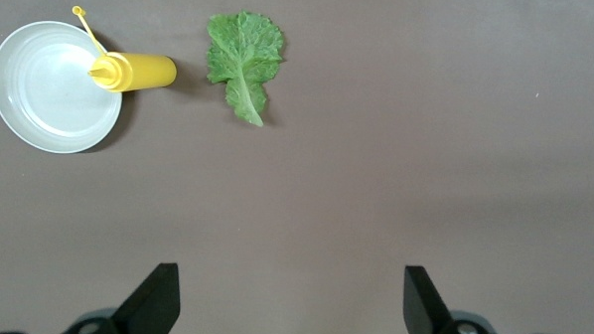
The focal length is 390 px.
Q1. Measuring the gap starting at the gripper and ending at the green lettuce leaf near (243, 58), which direction would the ruler point, from the camera's view, right or left?
A1. left

Q2. With the picture turned half a revolution, where would the gripper lie relative to the green lettuce leaf near (243, 58), right or left?
A2. left

